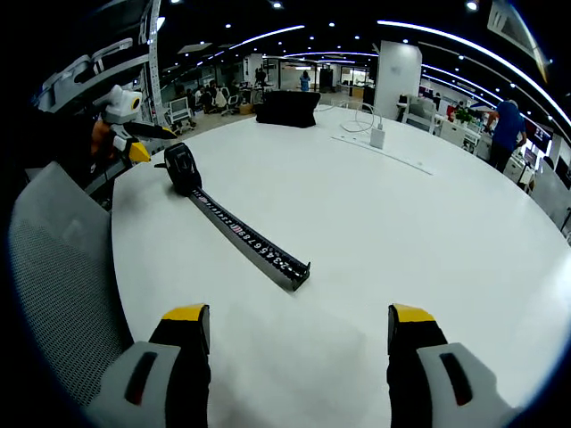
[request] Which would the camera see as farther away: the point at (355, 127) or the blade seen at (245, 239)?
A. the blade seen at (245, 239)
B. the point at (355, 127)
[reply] B
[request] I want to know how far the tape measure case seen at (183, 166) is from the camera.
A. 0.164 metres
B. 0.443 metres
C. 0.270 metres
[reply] C
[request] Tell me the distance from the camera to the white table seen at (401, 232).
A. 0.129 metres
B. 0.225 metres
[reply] B
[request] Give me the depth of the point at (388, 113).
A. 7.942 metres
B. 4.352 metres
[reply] B
